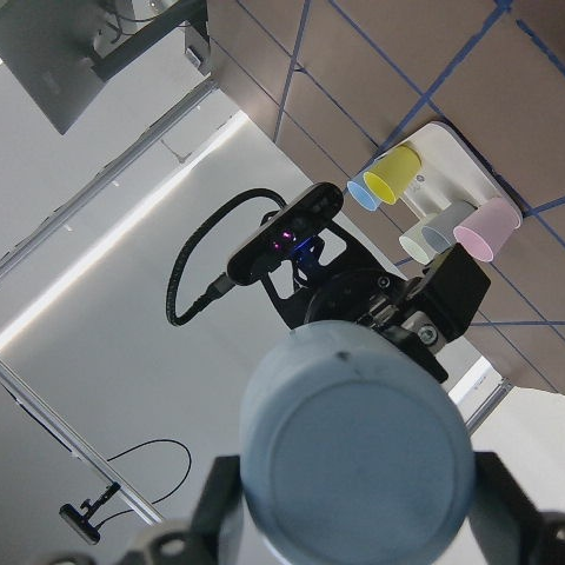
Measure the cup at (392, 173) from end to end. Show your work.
Actual size ~ 10.3 cm
Opposite edges: (373, 193), (415, 152)
Size in pixels = sqrt((415 - 373)**2 + (193 - 152)**2) = 59 px
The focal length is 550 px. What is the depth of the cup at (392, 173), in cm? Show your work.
Distance = focal length * actual size / size in pixels = 550 * 10.3 / 59 = 96.0 cm
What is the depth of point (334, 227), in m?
0.339
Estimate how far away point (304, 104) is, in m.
1.160
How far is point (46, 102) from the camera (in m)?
1.217
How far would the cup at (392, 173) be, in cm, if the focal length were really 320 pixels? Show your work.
Distance = focal length * actual size / size in pixels = 320 * 10.3 / 59 = 55.9 cm
